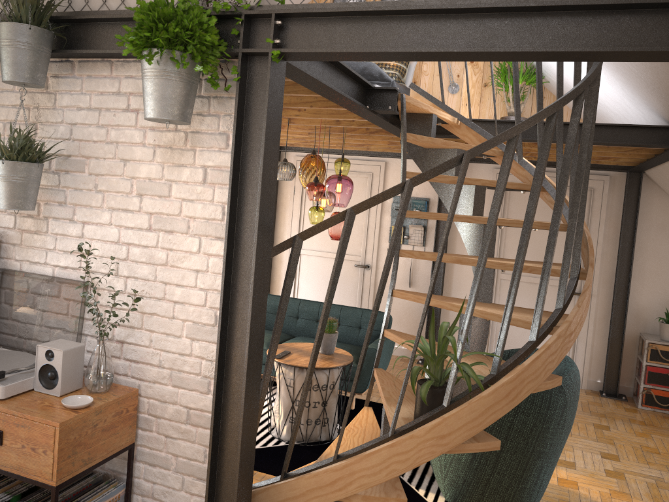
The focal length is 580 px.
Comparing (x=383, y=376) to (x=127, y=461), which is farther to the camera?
(x=383, y=376)

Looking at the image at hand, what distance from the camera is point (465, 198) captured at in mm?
3606

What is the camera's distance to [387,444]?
2.29 m

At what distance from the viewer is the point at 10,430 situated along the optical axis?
6.95 ft

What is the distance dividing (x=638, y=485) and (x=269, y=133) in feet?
12.3

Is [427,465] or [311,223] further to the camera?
[311,223]

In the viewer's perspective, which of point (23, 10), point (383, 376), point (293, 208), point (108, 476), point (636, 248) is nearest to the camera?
point (23, 10)

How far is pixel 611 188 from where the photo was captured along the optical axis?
6133 mm

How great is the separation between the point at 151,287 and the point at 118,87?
865 millimetres

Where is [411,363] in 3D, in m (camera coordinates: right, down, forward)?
(0.31, 0.55, 2.33)

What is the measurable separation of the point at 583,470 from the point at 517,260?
2624 mm

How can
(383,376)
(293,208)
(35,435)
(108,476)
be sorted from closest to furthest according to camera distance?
(35,435) < (108,476) < (383,376) < (293,208)

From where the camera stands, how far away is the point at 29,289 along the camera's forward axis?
2657mm

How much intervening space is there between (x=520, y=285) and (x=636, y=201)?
1464 millimetres

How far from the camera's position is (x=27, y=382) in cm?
229

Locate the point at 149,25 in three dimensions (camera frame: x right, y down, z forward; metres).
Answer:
(-0.65, -0.71, 2.04)

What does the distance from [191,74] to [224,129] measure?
260 millimetres

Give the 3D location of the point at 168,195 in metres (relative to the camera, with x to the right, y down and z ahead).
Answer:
(-0.69, -0.13, 2.41)

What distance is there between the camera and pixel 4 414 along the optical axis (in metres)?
2.13

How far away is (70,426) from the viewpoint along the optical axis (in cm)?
210

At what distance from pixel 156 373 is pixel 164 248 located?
0.53 metres

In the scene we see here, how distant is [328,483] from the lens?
2.32m

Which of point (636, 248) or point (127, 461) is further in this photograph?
point (636, 248)
